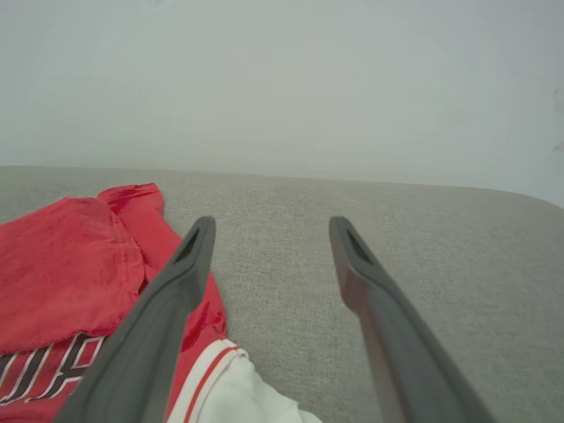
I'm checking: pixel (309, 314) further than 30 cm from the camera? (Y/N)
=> N.
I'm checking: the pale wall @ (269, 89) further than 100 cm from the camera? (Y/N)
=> N.
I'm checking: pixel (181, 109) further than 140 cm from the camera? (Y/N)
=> N.
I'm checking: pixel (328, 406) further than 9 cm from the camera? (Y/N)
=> Y.
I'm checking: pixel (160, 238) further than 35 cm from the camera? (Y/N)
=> N.
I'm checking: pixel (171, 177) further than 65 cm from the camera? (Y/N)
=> N.
